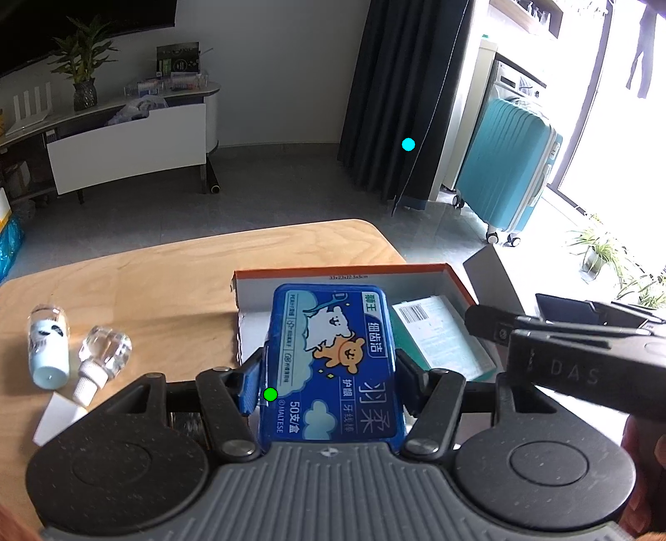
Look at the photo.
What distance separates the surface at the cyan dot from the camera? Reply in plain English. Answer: Its depth is about 44.6 in.
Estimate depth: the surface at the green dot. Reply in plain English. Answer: Depth: 4.5 in.
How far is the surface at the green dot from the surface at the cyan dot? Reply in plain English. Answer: approx 48.5 in
